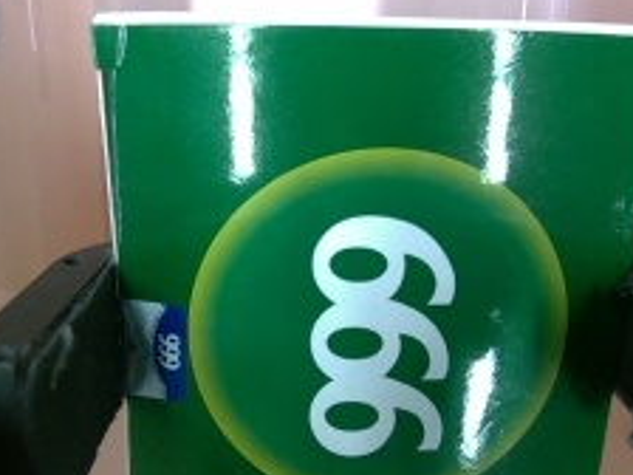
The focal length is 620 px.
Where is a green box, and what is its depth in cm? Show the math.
Location: (380, 173)
Endpoints: (122, 292), (614, 292)
Span in the image = 614 - 122 = 492 px
Physical span ≈ 6.7 cm
Distance from the camera = focal length · physical span / span in the image = 620 · 6.7 / 492 = 8.4 cm
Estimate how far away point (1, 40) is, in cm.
19.0
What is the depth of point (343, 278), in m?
0.080
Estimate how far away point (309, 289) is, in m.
0.081
